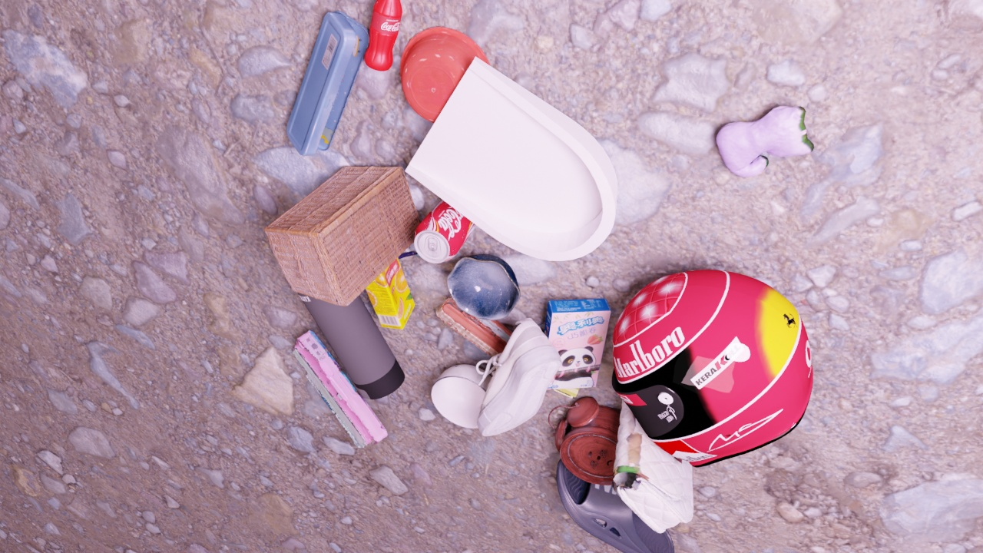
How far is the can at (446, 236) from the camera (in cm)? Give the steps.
Edge pixels: (458, 211), (421, 258)
Actual size ≈ 8.3 cm
Apparent size = √((458 − 421)² + (258 − 211)²) = 60 px
Focal length ≈ 700 px
Depth = focal length × actual size / apparent size = 700 × 8.3 / 60 = 96.8 cm
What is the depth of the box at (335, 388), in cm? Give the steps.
Edge pixels: (301, 335), (377, 442)
Actual size ≈ 23.9 cm
Apparent size = √((377 − 301)² + (442 − 335)²) = 131 px
Depth = focal length × actual size / apparent size = 700 × 23.9 / 131 = 127.7 cm
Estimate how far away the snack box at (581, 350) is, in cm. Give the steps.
Edge pixels: (577, 299), (577, 389)
Actual size ≈ 13.4 cm
Apparent size = 389 − 299 = 90 px
Depth = focal length × actual size / apparent size = 700 × 13.4 / 90 = 104.2 cm
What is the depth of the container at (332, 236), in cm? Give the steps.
Edge pixels: (286, 279), (408, 184)
Actual size ≈ 21.5 cm
Apparent size = √((408 − 286)² + (279 − 184)²) = 155 px
Depth = focal length × actual size / apparent size = 700 × 21.5 / 155 = 97.1 cm
